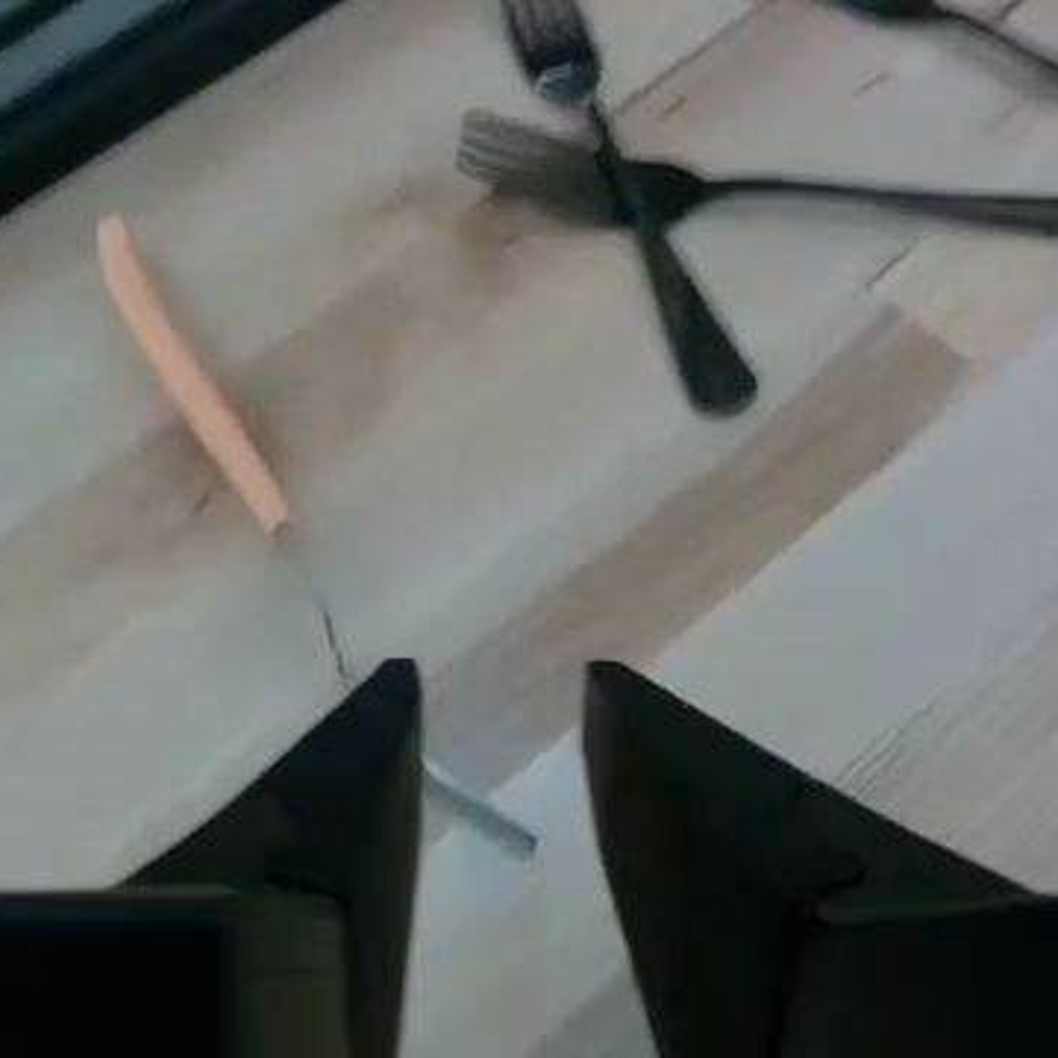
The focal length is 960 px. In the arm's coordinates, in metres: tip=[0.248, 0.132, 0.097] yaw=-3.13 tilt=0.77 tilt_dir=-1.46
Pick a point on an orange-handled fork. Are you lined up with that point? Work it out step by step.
Orange-handled fork: pixel (201, 412)
Spot straight below the gripper: (511, 826)
Offset right in the image: about -0.075 m
Offset up in the image: about 0.103 m
Image right, in the arm's axes = (cos(yaw), sin(yaw)) = (cos(-3.13), sin(-3.13)) = (-1.000, -0.012)
Image up, in the arm's axes = (-sin(yaw), cos(yaw)) = (0.012, -1.000)
Move = offset right * image right + offset up * image up = -0.075 * (-1.000, -0.012) + 0.103 * (0.012, -1.000) = (0.076, -0.102) m
Target = tip + move = (0.248, 0.132) + (0.076, -0.102) = (0.324, 0.030) m
Distance to move = sqrt(0.076^2 + (-0.102)^2) = 0.127 m
Lined up (within 0.02 m)? 0.127 >= 0.02, so no
